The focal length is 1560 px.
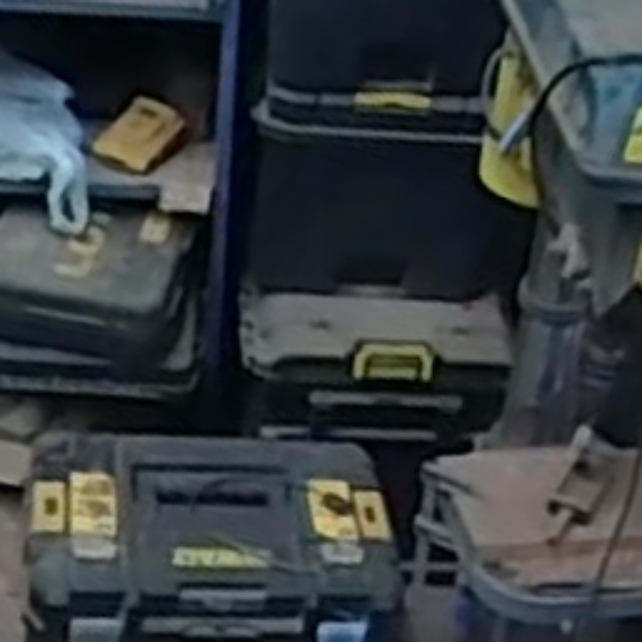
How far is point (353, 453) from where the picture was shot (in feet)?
6.448

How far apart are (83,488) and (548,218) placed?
647mm

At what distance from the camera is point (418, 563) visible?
1978 mm

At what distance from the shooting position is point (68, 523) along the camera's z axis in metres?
1.765

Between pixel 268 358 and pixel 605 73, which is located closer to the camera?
pixel 605 73

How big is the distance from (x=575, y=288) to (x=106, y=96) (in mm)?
746

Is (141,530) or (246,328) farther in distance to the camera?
(246,328)

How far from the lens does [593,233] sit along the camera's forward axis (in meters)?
1.427

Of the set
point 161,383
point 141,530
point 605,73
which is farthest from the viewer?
point 161,383

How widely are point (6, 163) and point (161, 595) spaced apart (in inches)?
23.21

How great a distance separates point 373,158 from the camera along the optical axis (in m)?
1.956

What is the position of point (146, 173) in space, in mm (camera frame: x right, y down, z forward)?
(-222, -188, 2000)

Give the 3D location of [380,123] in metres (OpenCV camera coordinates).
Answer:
(0.074, -0.243, 1.926)

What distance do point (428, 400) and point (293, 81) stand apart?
0.454 m

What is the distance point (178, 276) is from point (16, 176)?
0.780ft

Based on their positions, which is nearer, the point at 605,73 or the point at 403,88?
the point at 605,73

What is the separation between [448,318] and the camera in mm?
2069

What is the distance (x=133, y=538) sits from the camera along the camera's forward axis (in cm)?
176.5

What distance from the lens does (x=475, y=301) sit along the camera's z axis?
208.7cm

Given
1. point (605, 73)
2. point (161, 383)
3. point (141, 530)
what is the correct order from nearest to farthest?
point (605, 73), point (141, 530), point (161, 383)

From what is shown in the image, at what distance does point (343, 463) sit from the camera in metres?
1.948

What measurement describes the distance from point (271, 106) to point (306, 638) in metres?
0.645

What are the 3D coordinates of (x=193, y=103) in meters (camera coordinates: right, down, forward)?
(-0.165, -0.282, 2.037)
